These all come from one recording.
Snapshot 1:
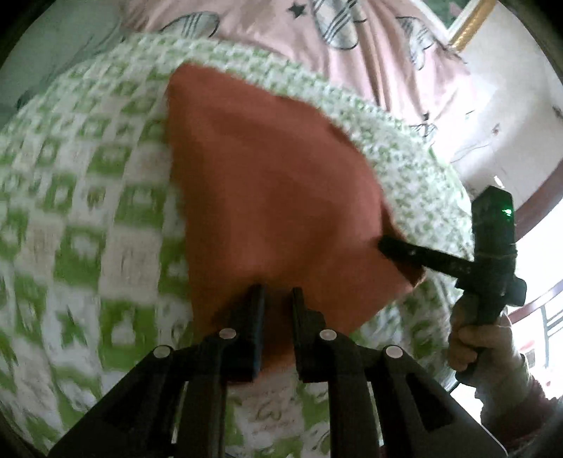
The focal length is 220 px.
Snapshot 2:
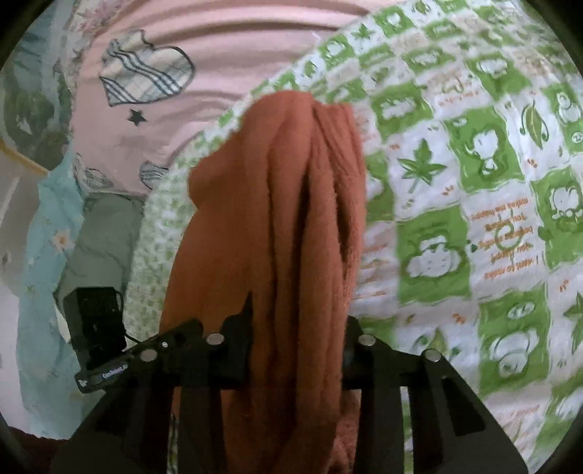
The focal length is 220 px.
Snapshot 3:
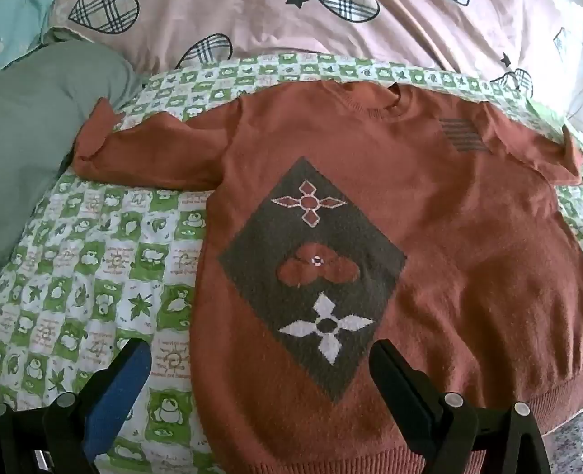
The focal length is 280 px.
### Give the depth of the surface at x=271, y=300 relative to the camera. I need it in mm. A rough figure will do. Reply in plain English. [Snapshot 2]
The surface at x=271, y=300 appears at a camera distance of 90 millimeters.

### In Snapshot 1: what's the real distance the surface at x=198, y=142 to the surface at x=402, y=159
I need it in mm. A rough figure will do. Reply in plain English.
Straight-line distance, the surface at x=198, y=142 to the surface at x=402, y=159: 459 millimeters.

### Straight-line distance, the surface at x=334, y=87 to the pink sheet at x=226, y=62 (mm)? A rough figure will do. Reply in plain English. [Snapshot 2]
As the crow flies, the surface at x=334, y=87 to the pink sheet at x=226, y=62 is 193 millimeters.

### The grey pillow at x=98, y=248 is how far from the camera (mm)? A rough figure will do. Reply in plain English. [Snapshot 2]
Relative to the camera, the grey pillow at x=98, y=248 sits at a depth of 535 millimeters.

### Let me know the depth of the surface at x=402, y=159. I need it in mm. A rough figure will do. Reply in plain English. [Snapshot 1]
Seen from the camera, the surface at x=402, y=159 lies at a depth of 419 millimeters.

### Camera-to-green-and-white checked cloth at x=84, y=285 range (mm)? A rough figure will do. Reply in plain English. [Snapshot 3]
The green-and-white checked cloth at x=84, y=285 appears at a camera distance of 230 millimeters.

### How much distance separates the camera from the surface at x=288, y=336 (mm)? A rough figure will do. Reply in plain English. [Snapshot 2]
The camera's distance to the surface at x=288, y=336 comes out to 81 millimeters.

